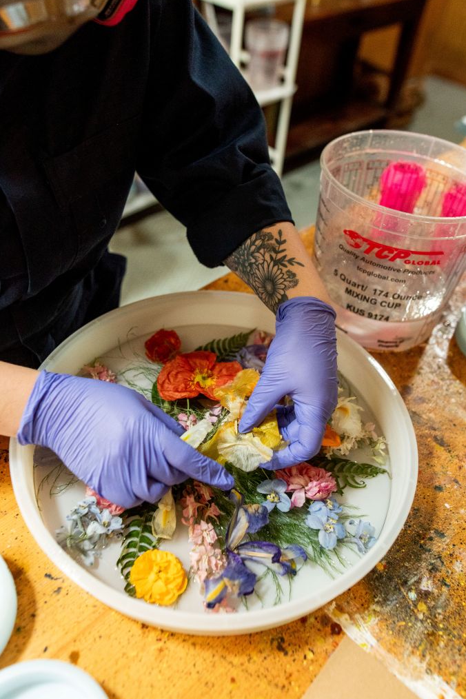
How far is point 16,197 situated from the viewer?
26.7 inches

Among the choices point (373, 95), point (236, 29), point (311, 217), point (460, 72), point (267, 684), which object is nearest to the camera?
point (267, 684)

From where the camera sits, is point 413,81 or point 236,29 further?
point 413,81

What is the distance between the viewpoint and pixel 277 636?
589mm

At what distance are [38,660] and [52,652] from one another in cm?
3

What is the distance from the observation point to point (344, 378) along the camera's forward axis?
0.87m

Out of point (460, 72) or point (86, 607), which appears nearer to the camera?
point (86, 607)

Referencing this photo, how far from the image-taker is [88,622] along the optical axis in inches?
22.6

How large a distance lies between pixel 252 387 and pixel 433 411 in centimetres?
29

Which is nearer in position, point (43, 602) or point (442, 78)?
point (43, 602)

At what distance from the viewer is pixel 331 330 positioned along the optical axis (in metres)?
0.79

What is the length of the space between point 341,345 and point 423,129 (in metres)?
3.32

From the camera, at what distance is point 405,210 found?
3.23 ft

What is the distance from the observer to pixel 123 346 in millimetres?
864

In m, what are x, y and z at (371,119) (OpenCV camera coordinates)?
(0.83, -1.38, 3.28)

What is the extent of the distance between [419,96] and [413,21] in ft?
2.64

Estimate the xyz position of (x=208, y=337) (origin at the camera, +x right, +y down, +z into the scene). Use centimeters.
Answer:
(-4, -2, 90)

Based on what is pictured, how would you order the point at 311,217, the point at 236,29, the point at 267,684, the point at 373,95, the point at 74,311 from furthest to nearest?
the point at 373,95
the point at 311,217
the point at 236,29
the point at 74,311
the point at 267,684

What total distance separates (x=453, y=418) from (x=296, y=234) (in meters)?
0.37

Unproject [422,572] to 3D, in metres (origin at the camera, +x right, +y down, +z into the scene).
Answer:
(0.22, 0.26, 0.66)

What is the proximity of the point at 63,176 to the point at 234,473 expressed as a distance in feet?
1.47

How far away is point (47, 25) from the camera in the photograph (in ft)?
1.65

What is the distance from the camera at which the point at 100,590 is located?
0.55 m
